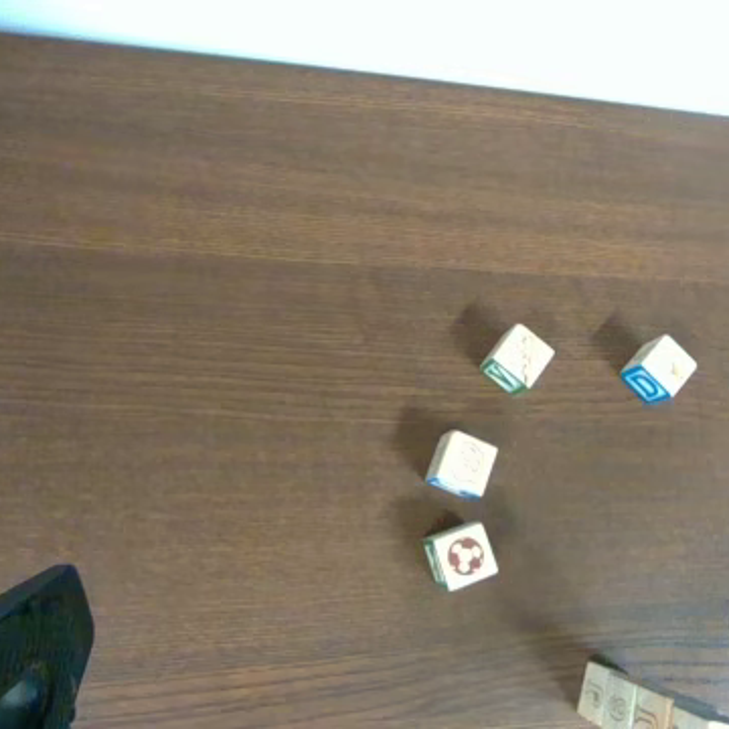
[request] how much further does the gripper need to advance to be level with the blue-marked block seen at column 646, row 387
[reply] 31.9 cm
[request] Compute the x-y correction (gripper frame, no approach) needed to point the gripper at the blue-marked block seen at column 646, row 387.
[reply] Right by 15.5 cm / down by 13.5 cm
